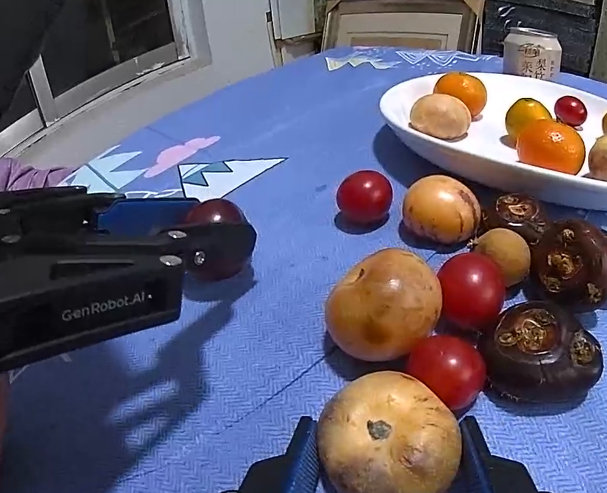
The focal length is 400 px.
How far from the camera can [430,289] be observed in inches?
5.30

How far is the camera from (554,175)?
0.573 feet

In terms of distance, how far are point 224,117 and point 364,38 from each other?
1.207 metres

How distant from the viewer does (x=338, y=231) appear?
227 millimetres

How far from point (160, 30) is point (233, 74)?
349 millimetres

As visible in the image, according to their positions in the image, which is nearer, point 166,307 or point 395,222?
point 166,307

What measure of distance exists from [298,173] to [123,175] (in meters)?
0.206

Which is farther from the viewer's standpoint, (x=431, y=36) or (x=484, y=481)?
(x=431, y=36)

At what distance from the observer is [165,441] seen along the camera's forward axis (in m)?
0.139

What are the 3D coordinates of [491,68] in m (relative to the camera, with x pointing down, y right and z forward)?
(-0.263, 0.242, 0.478)

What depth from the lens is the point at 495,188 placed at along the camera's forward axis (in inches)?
8.46

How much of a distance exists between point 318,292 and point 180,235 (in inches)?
3.01

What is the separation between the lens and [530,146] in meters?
0.218

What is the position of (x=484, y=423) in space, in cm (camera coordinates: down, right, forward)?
(6.0, 6.2, 11.8)

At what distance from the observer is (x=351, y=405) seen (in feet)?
0.347

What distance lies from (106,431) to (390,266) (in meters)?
0.139

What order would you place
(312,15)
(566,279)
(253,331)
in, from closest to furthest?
(566,279) < (253,331) < (312,15)

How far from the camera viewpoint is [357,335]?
0.443ft

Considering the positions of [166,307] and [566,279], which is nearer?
[166,307]

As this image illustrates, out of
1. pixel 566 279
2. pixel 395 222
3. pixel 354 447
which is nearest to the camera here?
pixel 354 447

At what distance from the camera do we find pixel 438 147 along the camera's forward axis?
219 millimetres

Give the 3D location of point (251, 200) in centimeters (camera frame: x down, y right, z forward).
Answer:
(-3.3, -3.7, 27.7)
